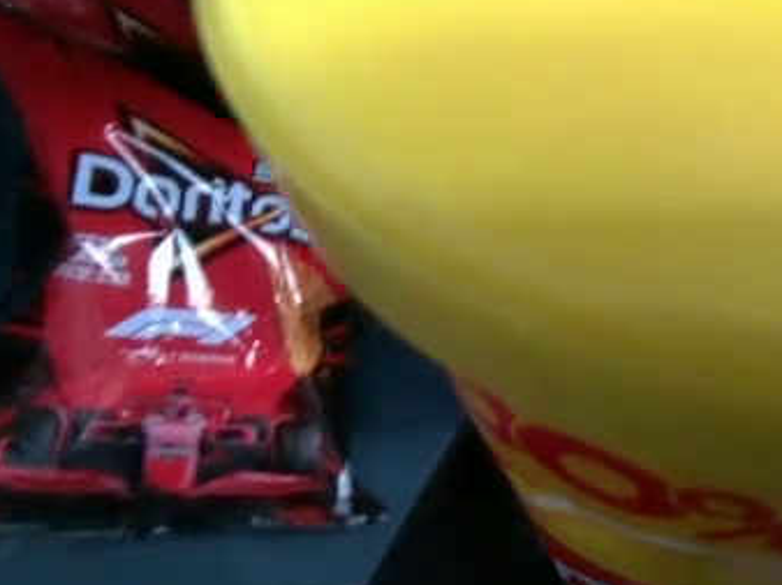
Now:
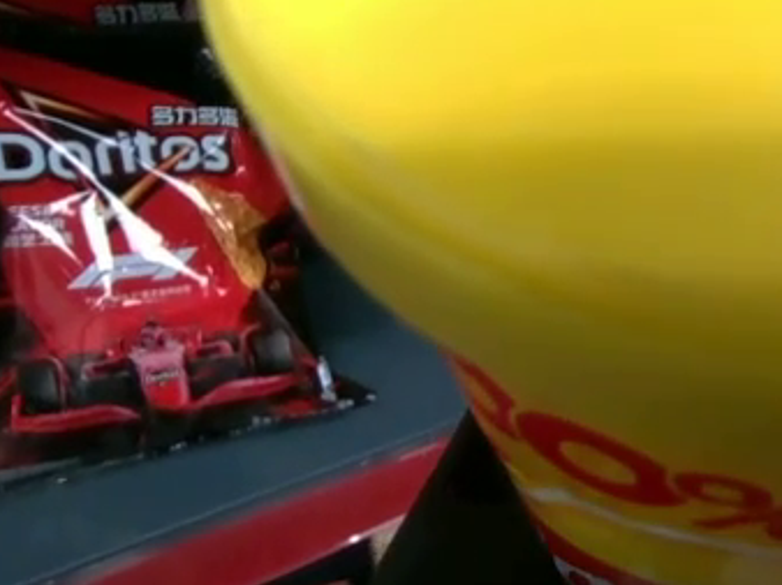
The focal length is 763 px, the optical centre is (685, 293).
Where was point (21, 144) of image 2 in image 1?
[113, 171]
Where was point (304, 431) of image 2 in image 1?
[305, 541]
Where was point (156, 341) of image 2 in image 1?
[178, 410]
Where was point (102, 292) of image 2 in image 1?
[141, 345]
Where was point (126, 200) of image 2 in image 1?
[199, 250]
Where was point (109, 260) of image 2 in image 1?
[161, 311]
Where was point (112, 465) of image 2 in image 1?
[79, 539]
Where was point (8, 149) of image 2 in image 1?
[98, 173]
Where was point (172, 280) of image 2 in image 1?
[218, 347]
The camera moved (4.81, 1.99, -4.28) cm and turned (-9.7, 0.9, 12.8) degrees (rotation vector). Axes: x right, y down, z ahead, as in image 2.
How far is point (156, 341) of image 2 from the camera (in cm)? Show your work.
In image 1: (178, 410)
Lens distortion: small
With the camera's turn undone = (178, 410) rotated by (9.7, -0.9, -12.8) degrees = (197, 390)
Shift in y = 390 - 341 = 49 px
Pixels from centre = 390 - 293 = 97 px
Depth = (focal length * move down - pixels from centre * move ahead) / shift = (763 * 1.99 - 97 * (-4.28)) / 49 = (1518.37 - (-415.16)) / 49 = 1933.53 / 49 = 39.5 cm
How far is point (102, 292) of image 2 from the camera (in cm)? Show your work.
In image 1: (141, 345)
Lens distortion: small
With the camera's turn undone = (141, 345) rotated by (9.7, -0.9, -12.8) degrees = (140, 337)
Shift in y = 337 - 292 = 45 px
Pixels from centre = 337 - 293 = 44 px
Depth = (focal length * move down - pixels from centre * move ahead) / shift = (763 * 1.99 - 44 * (-4.28)) / 45 = (1518.37 - (-188.32)) / 45 = 1706.69 / 45 = 37.9 cm
